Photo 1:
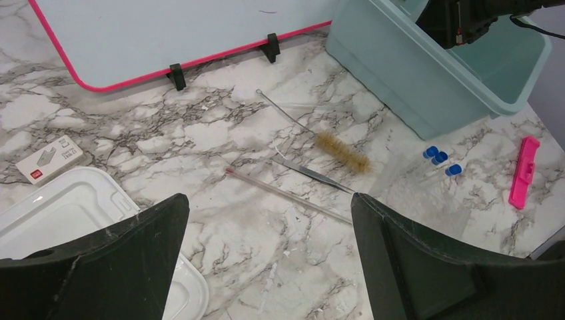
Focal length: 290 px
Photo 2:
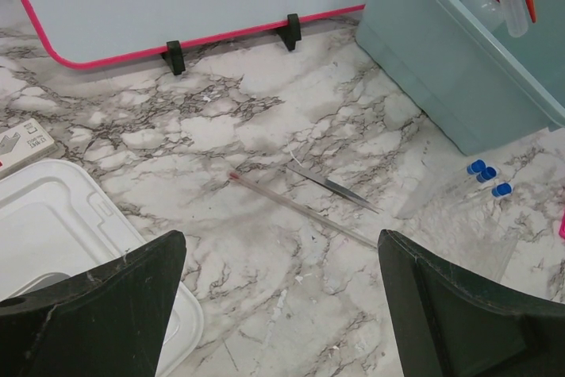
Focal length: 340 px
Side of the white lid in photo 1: left.
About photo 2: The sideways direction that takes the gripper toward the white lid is left.
